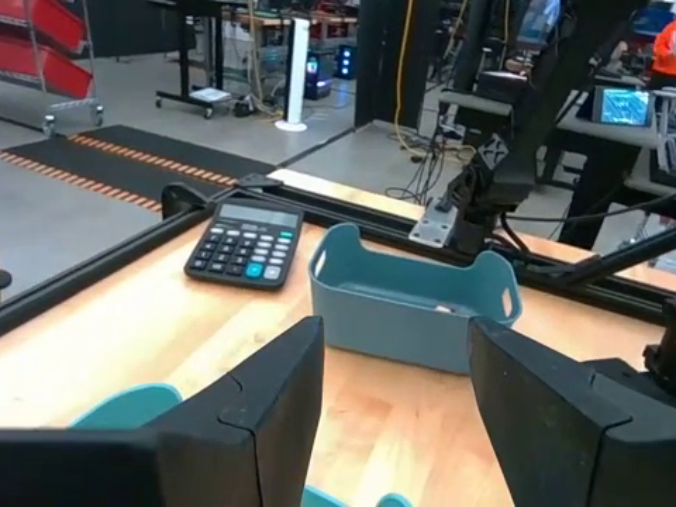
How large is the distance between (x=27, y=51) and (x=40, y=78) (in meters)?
0.179

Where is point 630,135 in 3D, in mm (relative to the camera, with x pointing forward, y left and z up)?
(870, -579, 233)

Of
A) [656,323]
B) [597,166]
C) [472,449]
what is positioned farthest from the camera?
[597,166]

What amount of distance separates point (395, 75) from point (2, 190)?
10.064ft

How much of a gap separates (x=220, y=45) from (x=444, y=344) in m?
4.712

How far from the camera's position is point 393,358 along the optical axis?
1.454 ft

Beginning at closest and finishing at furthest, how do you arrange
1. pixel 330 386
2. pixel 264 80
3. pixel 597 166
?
pixel 330 386 → pixel 597 166 → pixel 264 80

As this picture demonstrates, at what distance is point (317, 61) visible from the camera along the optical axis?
503.5 centimetres

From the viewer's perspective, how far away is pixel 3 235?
2.126 meters

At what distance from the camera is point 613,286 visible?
595 mm

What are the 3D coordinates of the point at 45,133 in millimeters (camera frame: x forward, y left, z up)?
(3353, 2086, 861)

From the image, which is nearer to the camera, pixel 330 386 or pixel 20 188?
pixel 330 386

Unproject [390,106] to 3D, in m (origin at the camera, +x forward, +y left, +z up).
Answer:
(4.236, -0.496, 1.369)

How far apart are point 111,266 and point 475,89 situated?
0.863m

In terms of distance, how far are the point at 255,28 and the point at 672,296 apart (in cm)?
473.0

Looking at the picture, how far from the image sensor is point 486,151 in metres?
0.550

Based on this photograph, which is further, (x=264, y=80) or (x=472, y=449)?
(x=264, y=80)

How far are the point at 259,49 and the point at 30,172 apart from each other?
9.054ft

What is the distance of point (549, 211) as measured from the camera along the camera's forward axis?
3006mm

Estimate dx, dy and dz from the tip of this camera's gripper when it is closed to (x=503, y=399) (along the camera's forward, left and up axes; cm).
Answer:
(-2.3, -1.6, -0.8)

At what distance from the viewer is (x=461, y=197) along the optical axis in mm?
601

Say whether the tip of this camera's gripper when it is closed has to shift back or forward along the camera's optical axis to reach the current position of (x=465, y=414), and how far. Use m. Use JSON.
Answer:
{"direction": "forward", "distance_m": 0.289}

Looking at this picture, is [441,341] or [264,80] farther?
[264,80]

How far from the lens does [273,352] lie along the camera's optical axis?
0.276 ft

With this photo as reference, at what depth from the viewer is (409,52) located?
3.933 m

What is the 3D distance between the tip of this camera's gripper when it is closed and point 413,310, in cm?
29.7

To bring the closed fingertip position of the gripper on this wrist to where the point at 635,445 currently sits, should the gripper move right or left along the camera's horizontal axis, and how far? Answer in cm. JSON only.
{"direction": "right", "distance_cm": 1.9}
